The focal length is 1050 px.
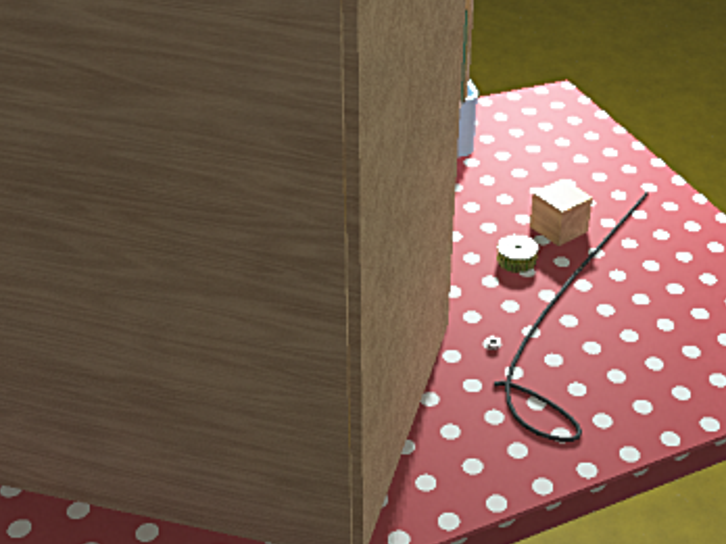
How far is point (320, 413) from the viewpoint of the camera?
0.587 meters

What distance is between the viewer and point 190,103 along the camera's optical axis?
0.486 meters

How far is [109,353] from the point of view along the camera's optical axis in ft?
1.990

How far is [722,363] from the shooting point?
79.2 cm

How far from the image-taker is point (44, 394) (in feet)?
2.117

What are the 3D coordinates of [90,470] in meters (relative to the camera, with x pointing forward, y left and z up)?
(0.678, 0.166, -0.123)

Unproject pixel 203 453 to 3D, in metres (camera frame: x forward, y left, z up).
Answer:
(0.636, 0.092, -0.107)

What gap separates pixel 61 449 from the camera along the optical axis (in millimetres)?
673

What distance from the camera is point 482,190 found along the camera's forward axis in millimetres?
986

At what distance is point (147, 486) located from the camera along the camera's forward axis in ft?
2.204

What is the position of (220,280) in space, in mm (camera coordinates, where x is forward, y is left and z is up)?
(548, 72, -4)

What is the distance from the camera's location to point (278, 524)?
65.7 cm

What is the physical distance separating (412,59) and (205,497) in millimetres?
300
